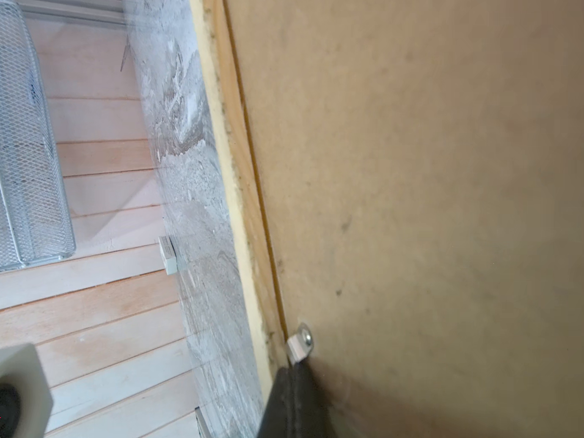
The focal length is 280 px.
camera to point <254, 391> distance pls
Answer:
19 centimeters.
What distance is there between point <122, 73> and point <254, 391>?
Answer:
58 centimeters.
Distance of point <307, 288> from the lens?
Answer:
8 centimeters.
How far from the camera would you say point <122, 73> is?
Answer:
53 centimeters.
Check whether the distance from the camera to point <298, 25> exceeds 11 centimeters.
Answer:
Nope.
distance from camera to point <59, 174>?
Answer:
43 centimeters.
